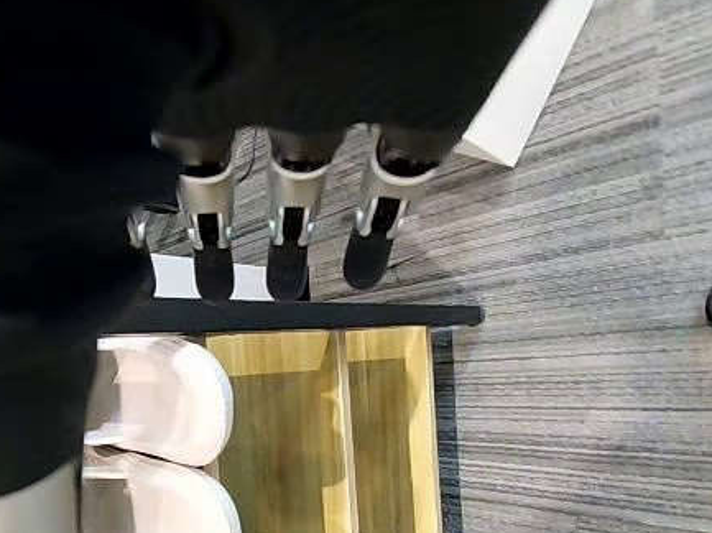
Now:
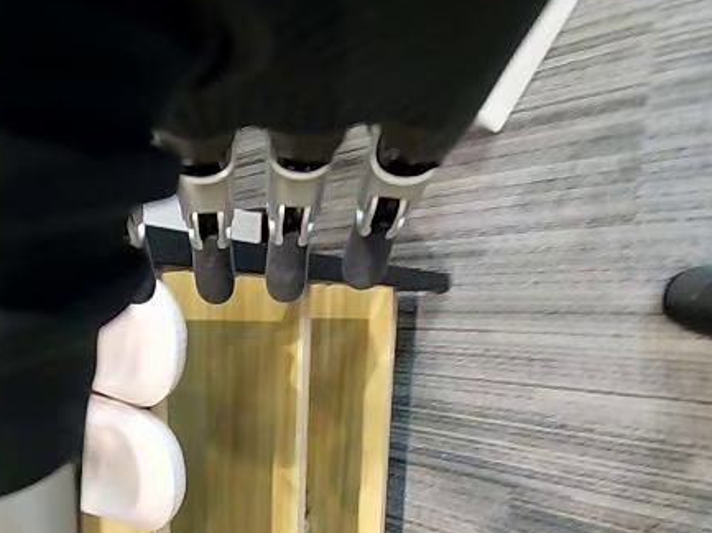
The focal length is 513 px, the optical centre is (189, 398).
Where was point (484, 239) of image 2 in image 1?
[512, 269]
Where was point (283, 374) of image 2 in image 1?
[326, 421]
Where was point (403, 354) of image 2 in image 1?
[444, 388]
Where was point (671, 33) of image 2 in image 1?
[676, 55]
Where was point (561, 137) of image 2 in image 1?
[577, 164]
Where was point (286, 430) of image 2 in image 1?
[335, 475]
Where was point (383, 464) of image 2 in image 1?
[437, 502]
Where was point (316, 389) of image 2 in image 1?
[359, 431]
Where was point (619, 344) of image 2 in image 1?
[668, 360]
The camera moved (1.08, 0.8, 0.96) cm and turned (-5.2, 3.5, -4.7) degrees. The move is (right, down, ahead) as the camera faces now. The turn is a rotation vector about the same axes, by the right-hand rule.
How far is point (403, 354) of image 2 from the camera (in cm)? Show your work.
In image 1: (444, 388)
Lens distortion: small
Corrected for the turn = (444, 388) rotated by (5.2, -3.5, 4.7) degrees = (409, 361)
Disparity in y = 361 − 354 = 7 px, too small to triangulate
Estimated depth ≈ 64.8 cm
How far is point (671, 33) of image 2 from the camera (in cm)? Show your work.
In image 1: (676, 55)
Lens distortion: too large to triangulate
Estimated depth ≈ 43.7 cm
